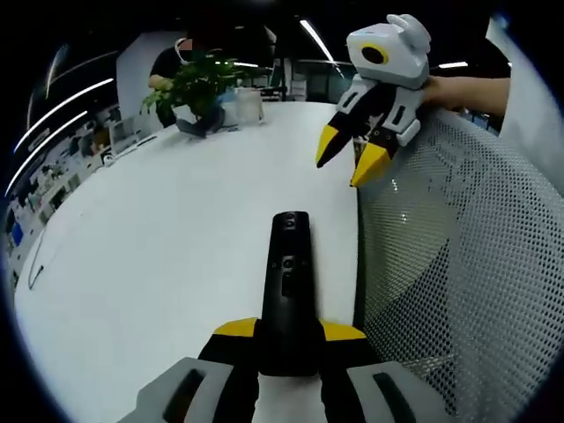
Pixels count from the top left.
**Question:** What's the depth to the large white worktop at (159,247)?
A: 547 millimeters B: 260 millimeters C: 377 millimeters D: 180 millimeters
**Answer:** D: 180 millimeters

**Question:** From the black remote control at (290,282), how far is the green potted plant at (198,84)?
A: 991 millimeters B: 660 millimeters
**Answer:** B: 660 millimeters

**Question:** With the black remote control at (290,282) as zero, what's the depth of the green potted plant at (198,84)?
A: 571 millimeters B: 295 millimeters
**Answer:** B: 295 millimeters

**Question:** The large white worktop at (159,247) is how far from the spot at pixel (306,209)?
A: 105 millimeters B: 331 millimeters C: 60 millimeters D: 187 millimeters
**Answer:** D: 187 millimeters

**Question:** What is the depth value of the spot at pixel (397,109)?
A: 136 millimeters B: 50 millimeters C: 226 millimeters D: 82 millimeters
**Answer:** A: 136 millimeters

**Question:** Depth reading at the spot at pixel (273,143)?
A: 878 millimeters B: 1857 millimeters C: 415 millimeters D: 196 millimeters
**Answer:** C: 415 millimeters

